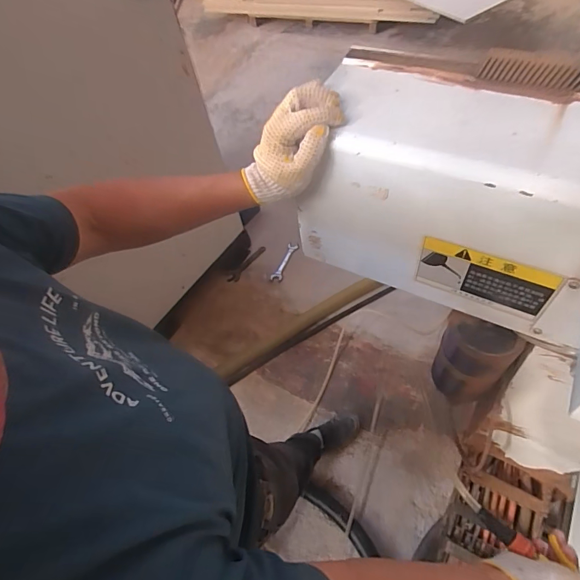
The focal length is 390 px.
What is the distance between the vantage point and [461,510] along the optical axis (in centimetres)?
74.2

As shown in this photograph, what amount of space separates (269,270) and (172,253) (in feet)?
1.743

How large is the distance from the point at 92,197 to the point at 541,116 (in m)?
0.511

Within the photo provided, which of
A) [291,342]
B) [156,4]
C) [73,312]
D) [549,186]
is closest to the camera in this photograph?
[73,312]

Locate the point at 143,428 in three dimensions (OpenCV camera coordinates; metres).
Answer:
(-0.102, 0.097, 0.276)

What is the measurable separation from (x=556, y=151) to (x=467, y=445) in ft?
2.008

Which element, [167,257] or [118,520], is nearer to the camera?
[118,520]

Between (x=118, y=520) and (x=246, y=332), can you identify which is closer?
(x=118, y=520)

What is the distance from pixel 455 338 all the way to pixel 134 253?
47.76 inches

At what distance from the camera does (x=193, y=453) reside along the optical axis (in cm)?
29.8

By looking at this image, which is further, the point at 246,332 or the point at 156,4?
the point at 246,332

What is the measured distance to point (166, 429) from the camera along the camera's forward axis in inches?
11.57

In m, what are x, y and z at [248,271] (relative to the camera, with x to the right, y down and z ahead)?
(-0.201, -0.091, 1.894)

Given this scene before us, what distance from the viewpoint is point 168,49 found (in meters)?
1.095

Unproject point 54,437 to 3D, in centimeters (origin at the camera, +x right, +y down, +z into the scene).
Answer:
(-12.6, 7.9, 21.0)

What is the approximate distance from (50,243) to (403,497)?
129.7 cm

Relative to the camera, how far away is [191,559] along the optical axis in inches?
8.73

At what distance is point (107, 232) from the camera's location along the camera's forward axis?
0.485m

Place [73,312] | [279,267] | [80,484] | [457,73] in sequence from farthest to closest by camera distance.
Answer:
[279,267] → [457,73] → [73,312] → [80,484]

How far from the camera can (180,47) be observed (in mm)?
1115

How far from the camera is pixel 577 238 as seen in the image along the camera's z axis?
390 millimetres

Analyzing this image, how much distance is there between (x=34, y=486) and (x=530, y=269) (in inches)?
19.36

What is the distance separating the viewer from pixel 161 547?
21.3cm
